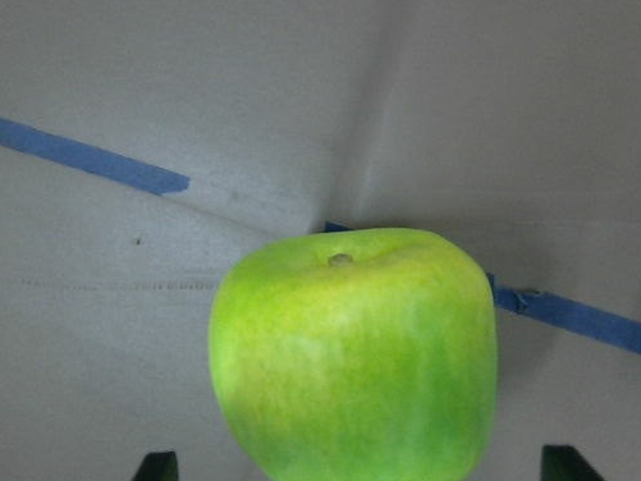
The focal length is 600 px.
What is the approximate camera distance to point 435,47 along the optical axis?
0.19m

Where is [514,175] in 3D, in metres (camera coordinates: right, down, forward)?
(0.062, -0.021, 0.192)

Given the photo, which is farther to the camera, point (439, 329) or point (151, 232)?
point (151, 232)

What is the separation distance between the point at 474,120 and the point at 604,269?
0.208 ft

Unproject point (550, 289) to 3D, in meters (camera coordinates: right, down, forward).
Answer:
(0.076, 0.016, 0.196)

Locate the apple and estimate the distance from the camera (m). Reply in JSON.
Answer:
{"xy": [353, 370], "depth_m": 0.138}

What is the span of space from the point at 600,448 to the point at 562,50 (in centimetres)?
13.2

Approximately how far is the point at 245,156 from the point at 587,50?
0.11m

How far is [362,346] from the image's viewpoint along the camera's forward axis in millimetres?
138

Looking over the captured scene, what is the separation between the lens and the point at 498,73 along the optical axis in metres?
0.19

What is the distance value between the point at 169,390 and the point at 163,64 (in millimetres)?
121

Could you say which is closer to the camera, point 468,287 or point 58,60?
point 468,287

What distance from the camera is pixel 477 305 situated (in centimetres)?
15.4

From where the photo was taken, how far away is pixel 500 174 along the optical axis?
0.19 m

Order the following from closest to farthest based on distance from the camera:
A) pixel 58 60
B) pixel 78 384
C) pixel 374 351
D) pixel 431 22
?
pixel 374 351 → pixel 431 22 → pixel 58 60 → pixel 78 384

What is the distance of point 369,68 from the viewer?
194 mm

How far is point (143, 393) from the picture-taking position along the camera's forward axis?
231 mm

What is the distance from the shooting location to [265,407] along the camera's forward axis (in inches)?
5.71
